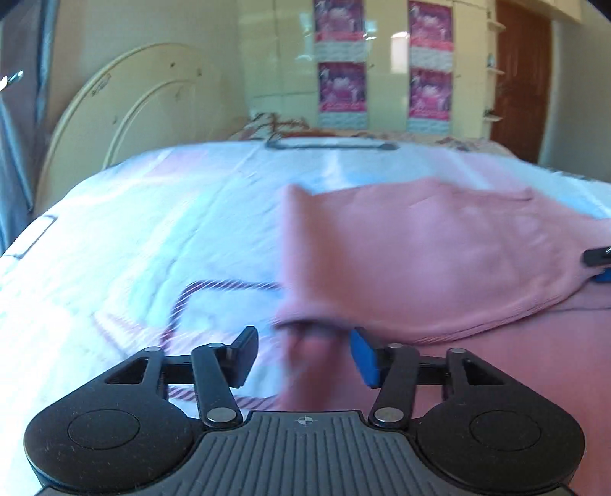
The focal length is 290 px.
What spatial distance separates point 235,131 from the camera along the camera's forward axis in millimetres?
1758

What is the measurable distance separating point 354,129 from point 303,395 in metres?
2.401

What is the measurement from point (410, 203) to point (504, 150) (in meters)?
1.877

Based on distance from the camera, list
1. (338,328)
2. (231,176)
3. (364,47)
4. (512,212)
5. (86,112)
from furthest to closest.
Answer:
(364,47) > (86,112) > (231,176) > (512,212) > (338,328)

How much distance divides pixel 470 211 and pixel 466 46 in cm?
246.1

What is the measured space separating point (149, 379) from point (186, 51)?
1517mm

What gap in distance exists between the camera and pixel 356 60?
5.975ft

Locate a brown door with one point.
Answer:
(519, 76)

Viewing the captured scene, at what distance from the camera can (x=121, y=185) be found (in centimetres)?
40.6

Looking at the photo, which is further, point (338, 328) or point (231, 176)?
point (231, 176)

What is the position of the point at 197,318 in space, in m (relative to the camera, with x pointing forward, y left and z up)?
(0.205, 0.083, -0.040)

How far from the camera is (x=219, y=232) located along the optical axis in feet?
0.951

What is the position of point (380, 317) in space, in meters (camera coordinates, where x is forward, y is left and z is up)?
(0.192, -0.051, -0.036)

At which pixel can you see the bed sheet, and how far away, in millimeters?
(153, 237), 289 millimeters

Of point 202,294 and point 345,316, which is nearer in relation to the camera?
point 345,316

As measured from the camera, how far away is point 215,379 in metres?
0.077

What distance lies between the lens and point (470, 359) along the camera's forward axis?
8.3 centimetres

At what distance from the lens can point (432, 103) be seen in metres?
1.966

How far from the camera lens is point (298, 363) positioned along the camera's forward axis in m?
0.165
